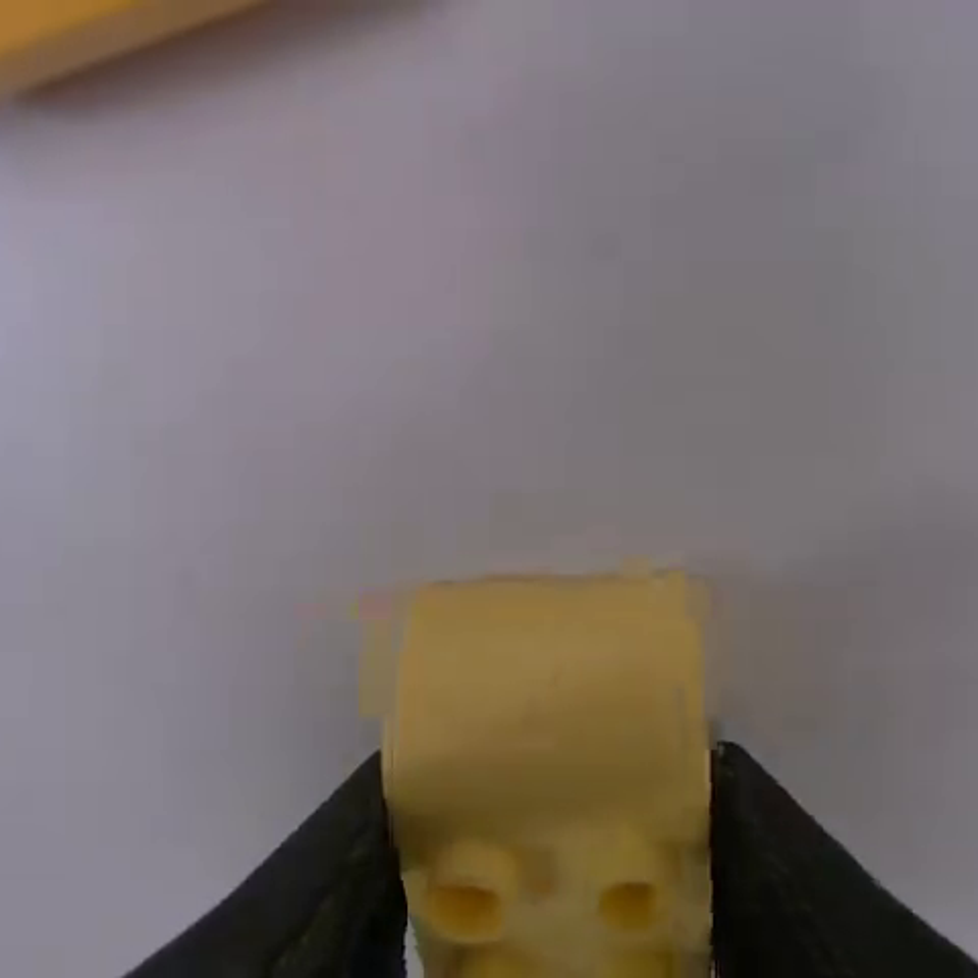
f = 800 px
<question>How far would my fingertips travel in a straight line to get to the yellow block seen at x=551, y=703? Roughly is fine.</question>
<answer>roughly 1 in</answer>
